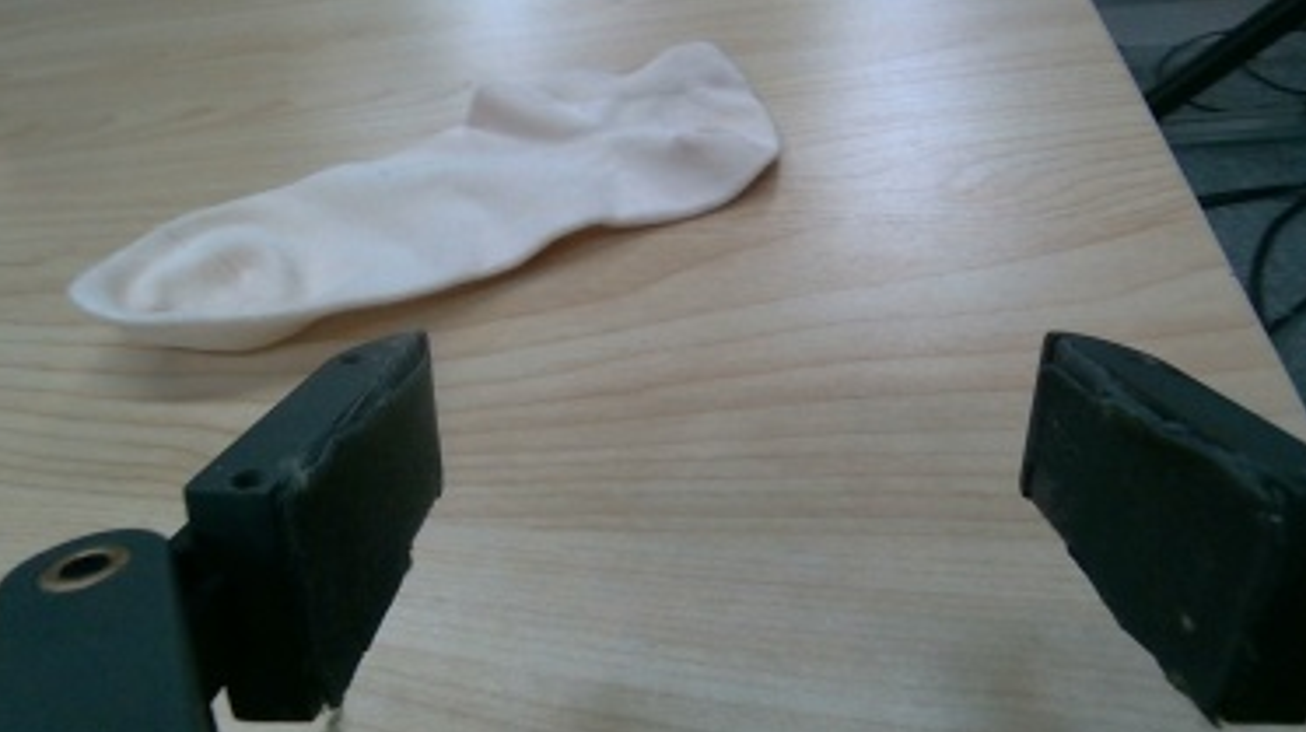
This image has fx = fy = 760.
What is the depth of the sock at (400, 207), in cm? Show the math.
Actual span ≈ 19.9 cm
Endpoints: (77, 304), (758, 100)
Span in the image = √((758 − 77)² + (304 − 100)²) = 711 px
Distance from the camera = focal length × actual span ÷ span in the image = 760 × 19.9 ÷ 711 = 21.3 cm
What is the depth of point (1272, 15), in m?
1.15
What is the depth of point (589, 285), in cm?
19.1
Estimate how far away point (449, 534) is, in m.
0.15
